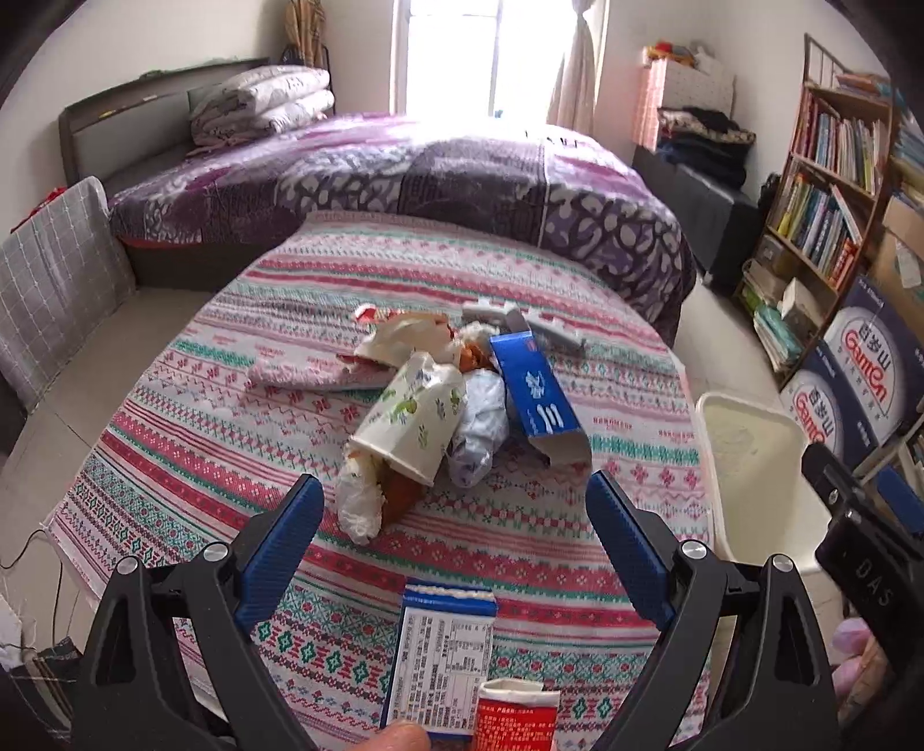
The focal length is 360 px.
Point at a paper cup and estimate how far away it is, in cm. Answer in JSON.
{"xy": [409, 428], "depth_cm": 22.2}
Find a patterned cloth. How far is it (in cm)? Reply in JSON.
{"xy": [200, 449], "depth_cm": 25.5}
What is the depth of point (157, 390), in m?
0.290
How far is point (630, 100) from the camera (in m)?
1.614
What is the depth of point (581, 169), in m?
0.675
